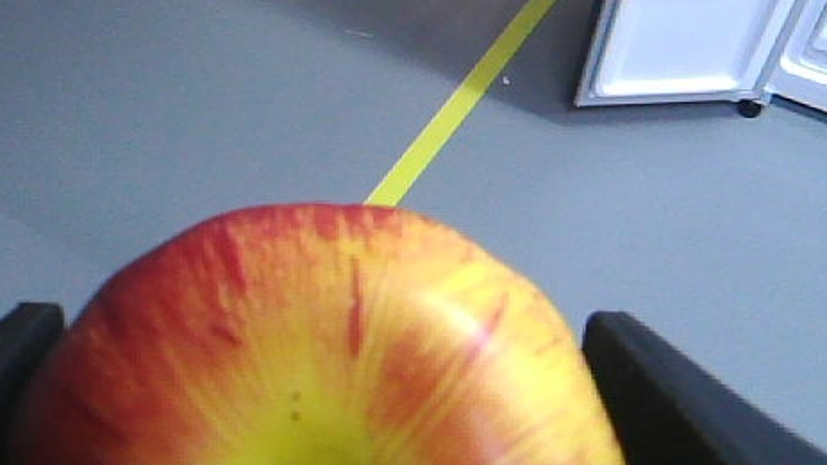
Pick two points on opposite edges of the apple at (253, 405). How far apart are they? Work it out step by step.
Actual size ≈ 6.2 cm
Edge pixels: (20, 405), (601, 405)
Apparent size = 601 − 20 = 581 px
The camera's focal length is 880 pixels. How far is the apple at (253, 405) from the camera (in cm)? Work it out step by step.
Depth = focal length × actual size / apparent size = 880 × 6.2 / 581 = 9.4 cm
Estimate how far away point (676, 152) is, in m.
1.741
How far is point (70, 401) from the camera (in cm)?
9.0
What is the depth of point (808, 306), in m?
1.489
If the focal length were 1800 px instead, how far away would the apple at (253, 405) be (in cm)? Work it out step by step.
Depth = focal length × actual size / apparent size = 1800 × 6.2 / 581 = 19.2 cm
